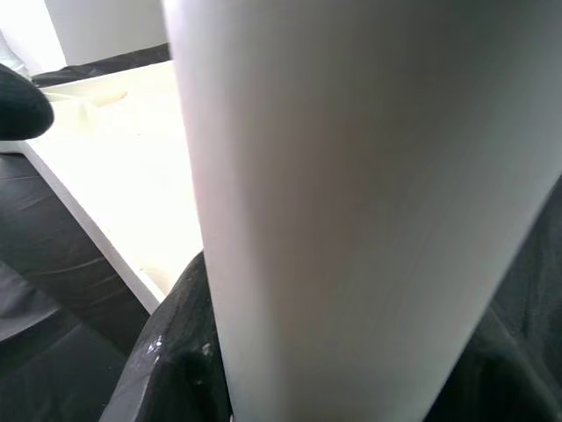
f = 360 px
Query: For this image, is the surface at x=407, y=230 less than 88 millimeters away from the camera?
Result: Yes
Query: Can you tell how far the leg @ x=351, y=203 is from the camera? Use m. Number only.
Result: 0.048
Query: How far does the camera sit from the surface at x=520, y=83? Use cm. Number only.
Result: 4.0
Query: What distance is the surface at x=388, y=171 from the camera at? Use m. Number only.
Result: 0.046
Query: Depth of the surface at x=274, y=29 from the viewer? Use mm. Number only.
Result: 40
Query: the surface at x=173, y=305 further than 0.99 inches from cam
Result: Yes
